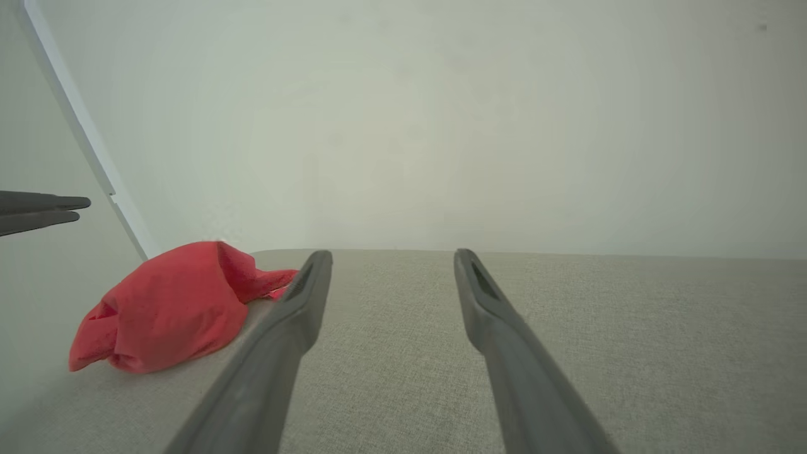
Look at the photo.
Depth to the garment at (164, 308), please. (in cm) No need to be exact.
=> In this image, the depth of the garment at (164, 308) is roughly 27 cm.
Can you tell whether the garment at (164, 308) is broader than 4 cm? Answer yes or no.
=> Yes.
